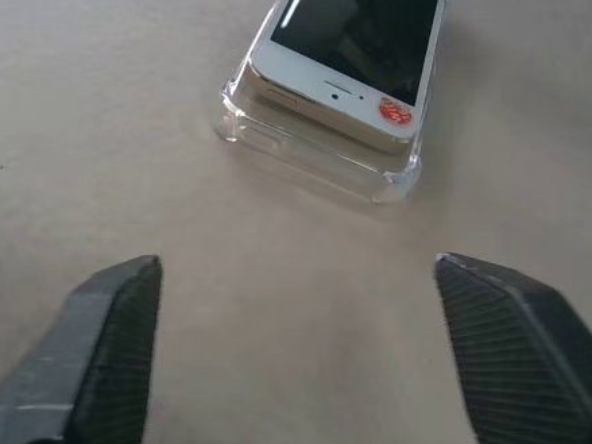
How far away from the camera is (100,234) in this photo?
122mm

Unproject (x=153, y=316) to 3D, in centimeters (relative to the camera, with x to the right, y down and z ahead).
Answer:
(-2.8, 1.8, 10.0)

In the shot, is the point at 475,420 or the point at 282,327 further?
the point at 282,327

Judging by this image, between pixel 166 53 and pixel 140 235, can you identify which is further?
pixel 166 53

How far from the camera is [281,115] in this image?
162mm

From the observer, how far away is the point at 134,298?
0.083 m

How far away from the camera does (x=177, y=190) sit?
137 millimetres

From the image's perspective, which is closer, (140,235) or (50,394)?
(50,394)

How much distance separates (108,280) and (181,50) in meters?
0.104

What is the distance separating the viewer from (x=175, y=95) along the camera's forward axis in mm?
157

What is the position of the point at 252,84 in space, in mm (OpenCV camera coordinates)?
(-13, -41, 160)

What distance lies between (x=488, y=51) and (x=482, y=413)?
7.01 inches

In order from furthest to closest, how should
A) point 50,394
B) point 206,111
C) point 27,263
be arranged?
point 206,111 > point 27,263 > point 50,394

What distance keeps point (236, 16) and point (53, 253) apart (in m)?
0.113

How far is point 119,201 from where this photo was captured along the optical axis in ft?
0.423

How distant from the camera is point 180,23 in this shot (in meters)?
0.177

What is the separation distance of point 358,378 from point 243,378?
27 mm

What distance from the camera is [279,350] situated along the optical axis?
4.71 inches

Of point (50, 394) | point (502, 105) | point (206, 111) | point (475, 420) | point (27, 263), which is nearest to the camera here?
point (50, 394)

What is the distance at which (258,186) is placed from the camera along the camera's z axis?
14.7 centimetres

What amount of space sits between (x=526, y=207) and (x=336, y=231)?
68 mm

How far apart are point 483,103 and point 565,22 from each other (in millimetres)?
97

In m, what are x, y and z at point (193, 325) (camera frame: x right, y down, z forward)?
(-0.023, 0.023, 0.116)
